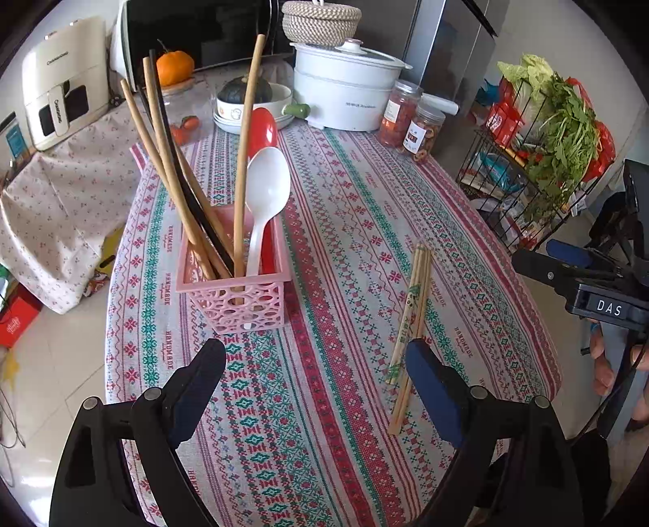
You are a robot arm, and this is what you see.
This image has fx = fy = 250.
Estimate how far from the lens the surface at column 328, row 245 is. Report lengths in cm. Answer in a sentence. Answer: Seen from the camera, the surface at column 328, row 245 lies at a depth of 30.5 cm.
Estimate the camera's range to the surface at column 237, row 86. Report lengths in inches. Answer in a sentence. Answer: Seen from the camera, the surface at column 237, row 86 lies at a depth of 13.7 in.
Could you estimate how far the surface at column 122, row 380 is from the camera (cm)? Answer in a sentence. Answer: The camera is separated from the surface at column 122, row 380 by 18.0 cm.
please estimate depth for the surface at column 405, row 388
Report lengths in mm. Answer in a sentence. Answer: The range from the camera to the surface at column 405, row 388 is 215 mm.
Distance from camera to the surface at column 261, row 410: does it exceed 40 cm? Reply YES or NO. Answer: NO
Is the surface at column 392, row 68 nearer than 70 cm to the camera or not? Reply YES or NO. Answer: YES
